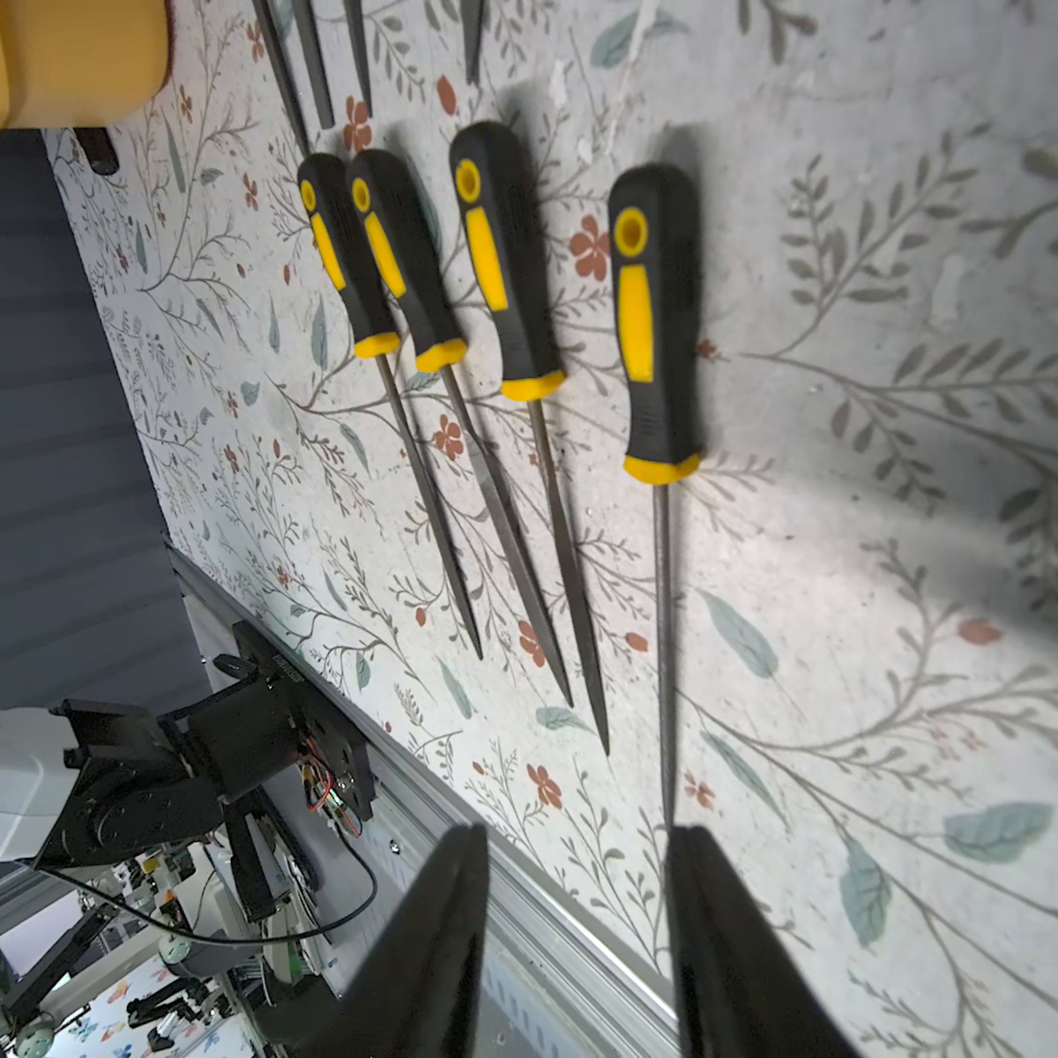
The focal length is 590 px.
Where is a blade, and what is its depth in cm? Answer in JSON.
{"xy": [422, 475], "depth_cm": 22.1}
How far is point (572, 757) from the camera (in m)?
0.218
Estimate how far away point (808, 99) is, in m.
0.104
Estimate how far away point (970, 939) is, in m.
0.131
